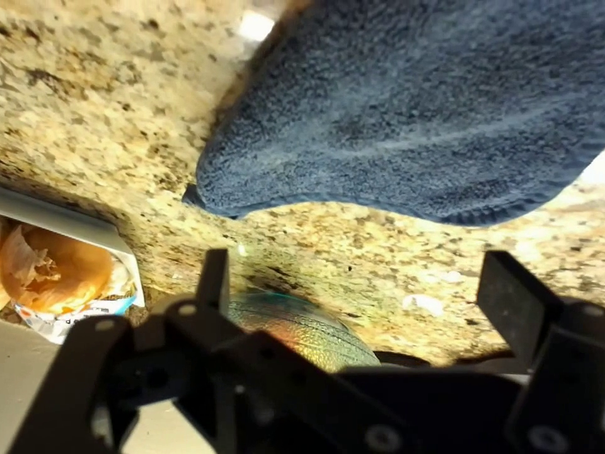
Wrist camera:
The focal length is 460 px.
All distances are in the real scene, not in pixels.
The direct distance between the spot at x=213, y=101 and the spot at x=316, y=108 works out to 5.7 cm.
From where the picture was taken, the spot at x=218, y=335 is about 10.3 cm away.
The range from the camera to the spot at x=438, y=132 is 21.1 cm.
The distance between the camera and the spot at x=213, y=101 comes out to 23.3 cm.
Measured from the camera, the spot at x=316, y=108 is 20.9 cm away.
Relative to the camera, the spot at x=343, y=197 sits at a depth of 27.4 cm.
